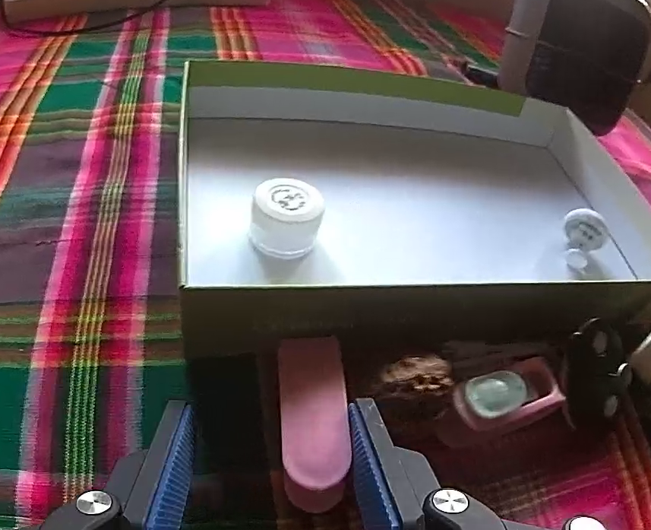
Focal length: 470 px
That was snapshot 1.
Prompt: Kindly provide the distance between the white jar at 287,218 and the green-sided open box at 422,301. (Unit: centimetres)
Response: Best guess: 5.7 cm.

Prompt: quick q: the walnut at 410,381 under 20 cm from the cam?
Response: Yes

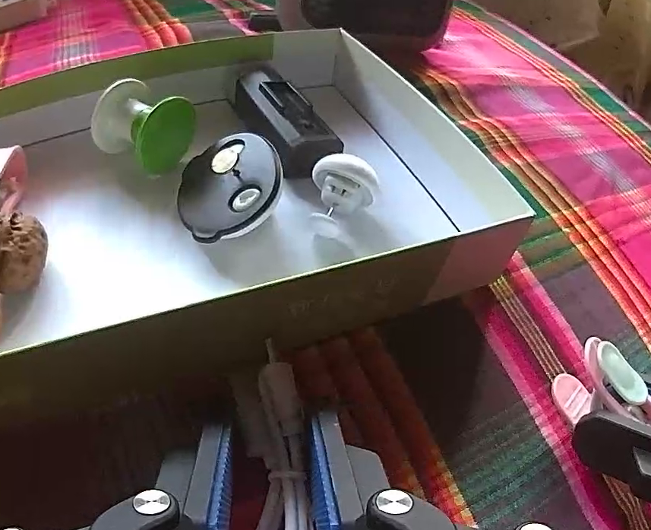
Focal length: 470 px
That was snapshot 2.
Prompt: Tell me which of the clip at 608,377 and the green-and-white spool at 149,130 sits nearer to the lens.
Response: Closer: the clip

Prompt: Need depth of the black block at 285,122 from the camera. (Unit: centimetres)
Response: Maybe 18.3 cm.

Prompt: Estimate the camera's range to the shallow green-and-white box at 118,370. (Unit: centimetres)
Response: 10.8 cm.

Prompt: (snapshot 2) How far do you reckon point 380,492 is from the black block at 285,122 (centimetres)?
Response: It's about 14.6 cm.

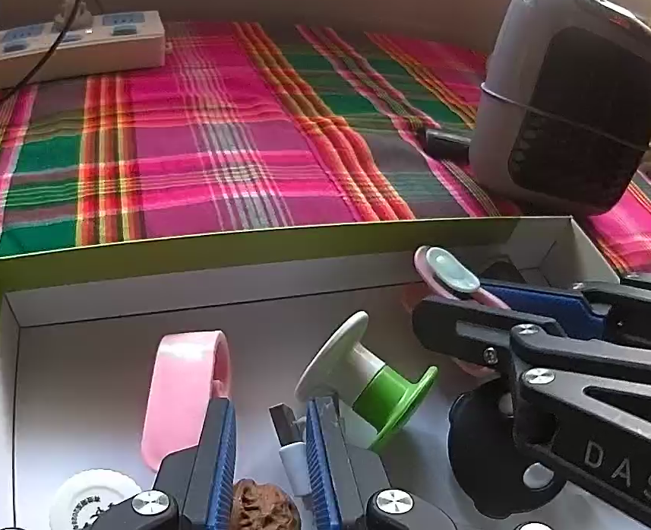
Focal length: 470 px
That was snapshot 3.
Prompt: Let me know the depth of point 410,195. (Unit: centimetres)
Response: 24.7 cm.

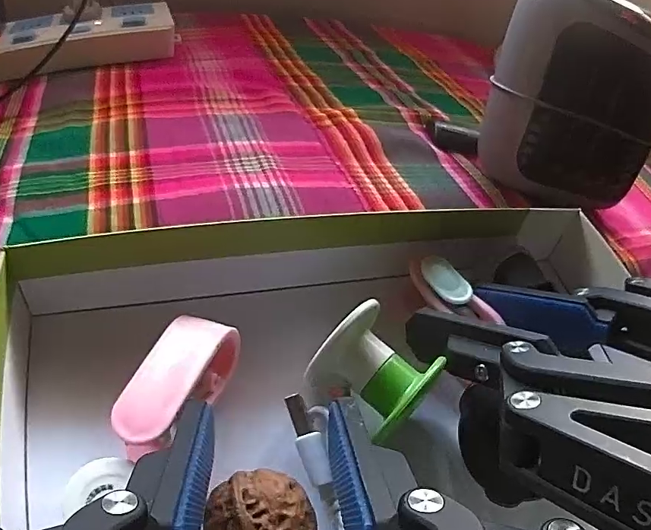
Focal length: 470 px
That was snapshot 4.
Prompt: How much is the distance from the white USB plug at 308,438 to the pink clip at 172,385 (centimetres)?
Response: About 4.0 cm.

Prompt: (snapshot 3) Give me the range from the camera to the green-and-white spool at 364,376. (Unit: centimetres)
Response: Depth: 12.6 cm.

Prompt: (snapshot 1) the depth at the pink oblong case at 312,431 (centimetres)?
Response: About 11.7 cm from the camera.

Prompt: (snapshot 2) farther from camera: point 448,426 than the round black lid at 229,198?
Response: No

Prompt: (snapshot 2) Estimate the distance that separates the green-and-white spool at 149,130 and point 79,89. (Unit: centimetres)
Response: About 6.0 cm.

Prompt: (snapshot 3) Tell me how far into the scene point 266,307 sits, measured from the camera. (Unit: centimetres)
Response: It's 17.0 cm away.

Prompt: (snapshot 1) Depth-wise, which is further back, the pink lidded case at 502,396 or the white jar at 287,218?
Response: The white jar sits farther back.

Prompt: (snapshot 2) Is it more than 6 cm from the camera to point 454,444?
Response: Yes

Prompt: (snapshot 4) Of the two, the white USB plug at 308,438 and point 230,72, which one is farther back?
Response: The more distant is point 230,72.

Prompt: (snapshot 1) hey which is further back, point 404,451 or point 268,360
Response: Point 268,360 is deeper.

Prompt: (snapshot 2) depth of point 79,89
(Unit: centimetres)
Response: About 18.3 cm from the camera.

